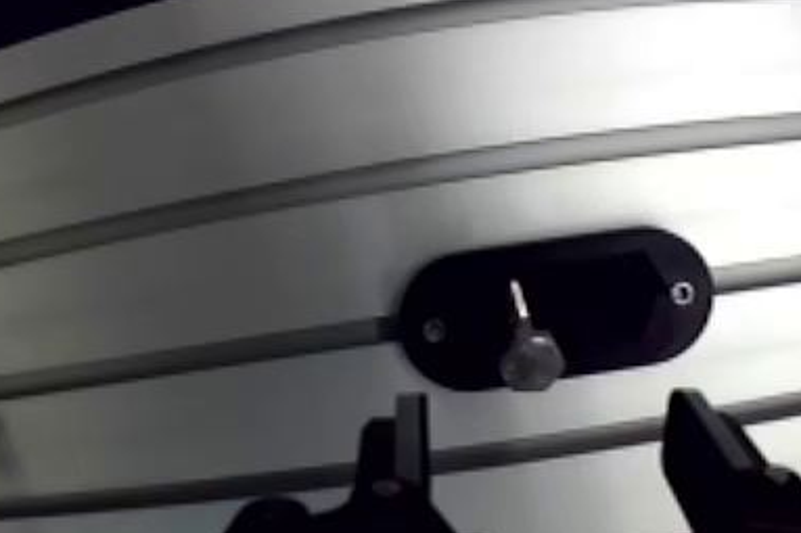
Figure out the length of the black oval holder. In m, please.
0.106

